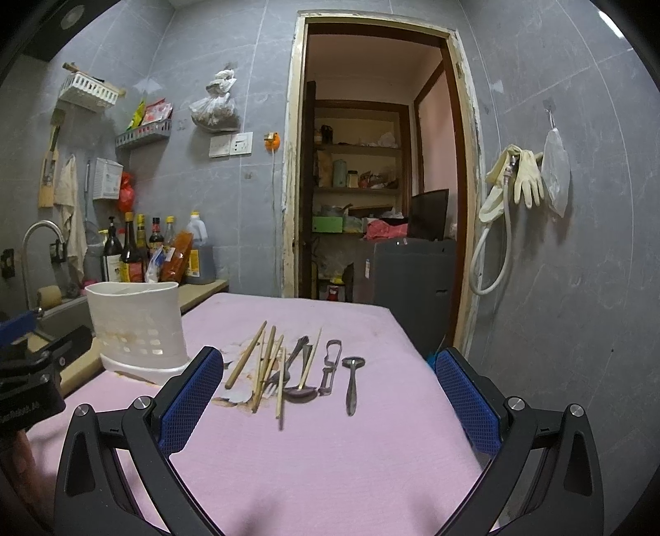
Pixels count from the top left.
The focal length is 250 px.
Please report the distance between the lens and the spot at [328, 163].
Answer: About 2037 mm
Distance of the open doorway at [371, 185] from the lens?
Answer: About 2072 mm
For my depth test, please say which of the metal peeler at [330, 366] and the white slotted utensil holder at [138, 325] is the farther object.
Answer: The metal peeler
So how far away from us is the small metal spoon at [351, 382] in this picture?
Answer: About 309 mm
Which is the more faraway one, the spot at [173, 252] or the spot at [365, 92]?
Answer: The spot at [365, 92]
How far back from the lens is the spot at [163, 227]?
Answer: About 851 mm
